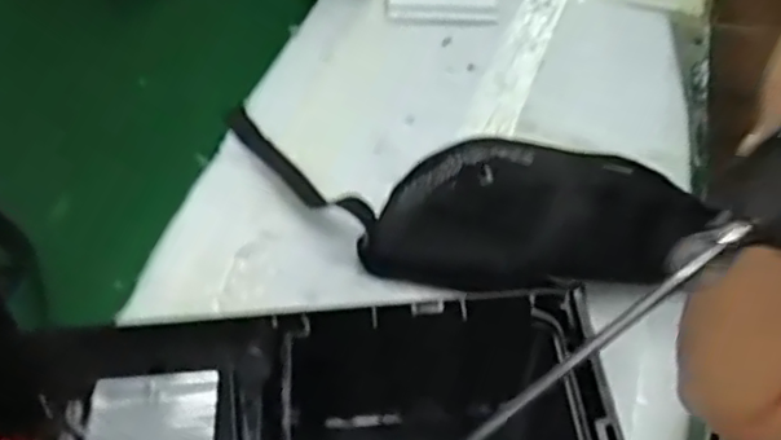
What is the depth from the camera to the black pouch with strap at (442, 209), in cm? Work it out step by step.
Opposite edges: (260, 157), (716, 212)
Physical size across the view ≈ 38.5 cm
Size in pixels = √((716 - 260)² + (212 - 157)²) = 459 px
Focal length ≈ 810 px
Distance = focal length · physical size / size in pixels = 810 · 38.5 / 459 = 67.9 cm
